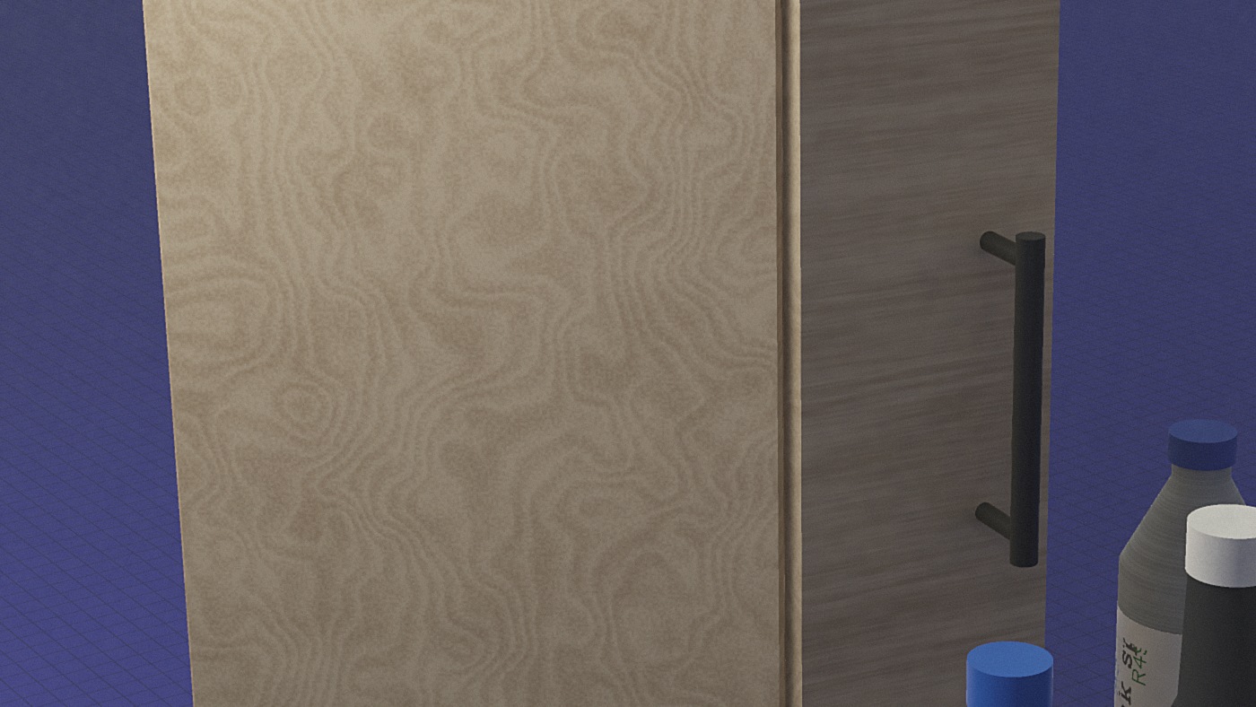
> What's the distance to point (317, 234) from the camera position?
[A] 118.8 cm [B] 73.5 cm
[A]
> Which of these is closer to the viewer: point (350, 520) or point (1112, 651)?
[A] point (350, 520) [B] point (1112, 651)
[A]
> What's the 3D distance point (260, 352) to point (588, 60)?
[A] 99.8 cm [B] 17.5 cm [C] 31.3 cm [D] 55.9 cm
[B]
